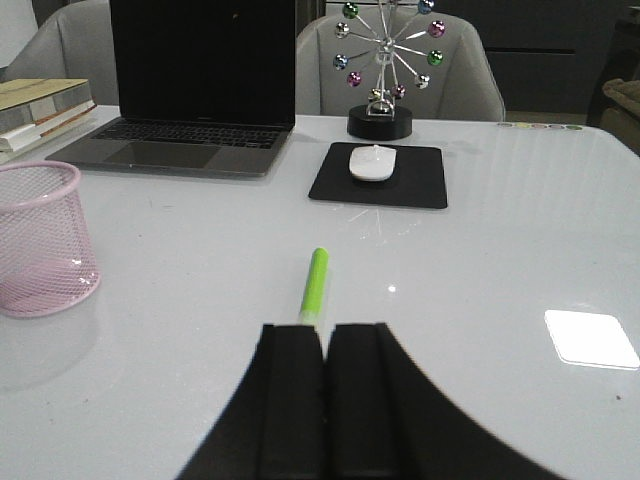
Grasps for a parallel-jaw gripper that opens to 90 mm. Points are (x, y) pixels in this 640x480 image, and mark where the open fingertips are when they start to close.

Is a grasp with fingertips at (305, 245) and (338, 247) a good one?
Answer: No

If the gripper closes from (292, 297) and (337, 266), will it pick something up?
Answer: No

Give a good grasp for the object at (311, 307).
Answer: [[295, 283], [336, 286]]

